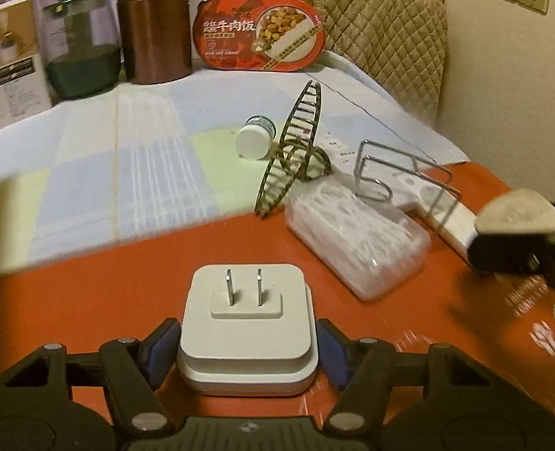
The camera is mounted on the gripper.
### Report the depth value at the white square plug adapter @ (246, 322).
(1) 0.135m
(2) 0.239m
(1) 0.135m

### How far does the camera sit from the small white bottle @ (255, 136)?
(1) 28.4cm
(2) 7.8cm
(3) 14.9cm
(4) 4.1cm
(1) 28.4cm

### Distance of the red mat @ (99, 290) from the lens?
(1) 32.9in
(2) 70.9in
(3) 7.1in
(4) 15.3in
(3) 7.1in

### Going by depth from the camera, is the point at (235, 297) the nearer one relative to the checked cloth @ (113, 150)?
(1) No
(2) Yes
(2) Yes

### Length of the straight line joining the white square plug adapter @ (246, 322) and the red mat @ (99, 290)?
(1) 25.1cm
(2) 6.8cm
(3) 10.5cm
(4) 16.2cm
(3) 10.5cm

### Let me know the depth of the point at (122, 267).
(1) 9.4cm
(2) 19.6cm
(2) 19.6cm

